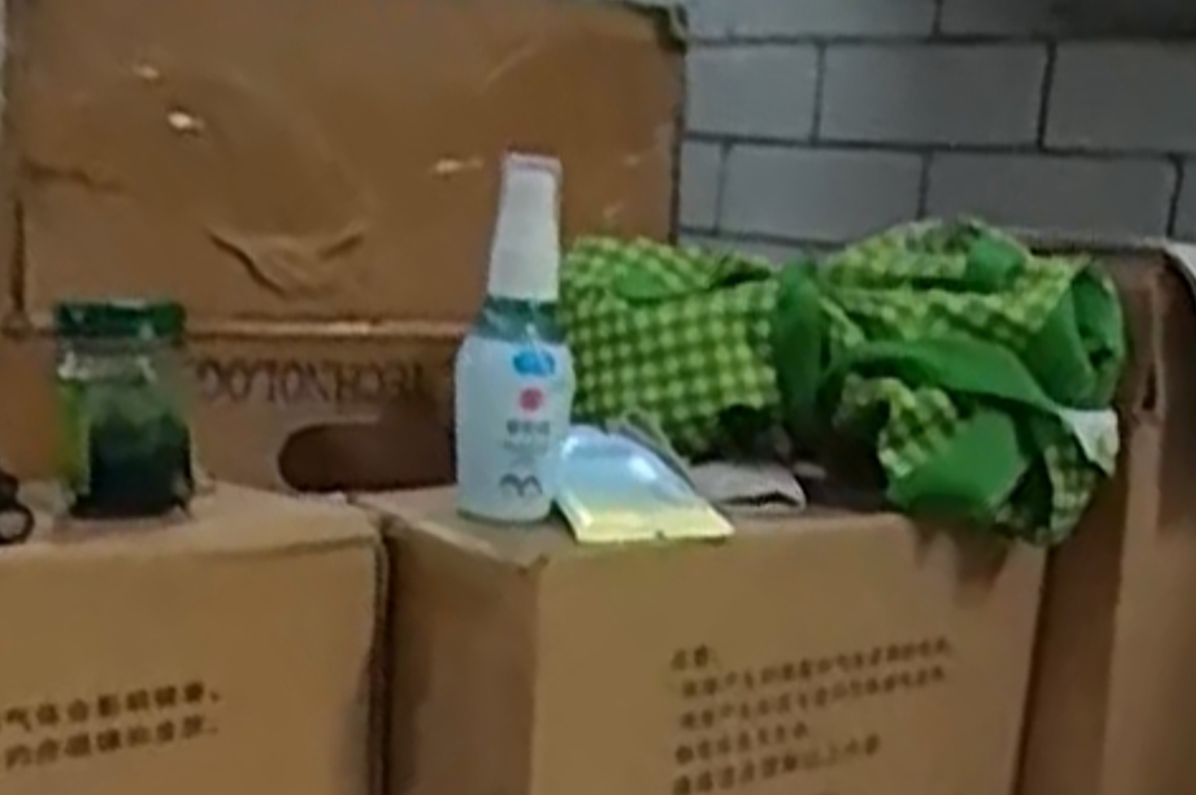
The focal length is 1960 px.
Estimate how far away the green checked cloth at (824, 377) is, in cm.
75.9
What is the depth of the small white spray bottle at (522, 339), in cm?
66.0
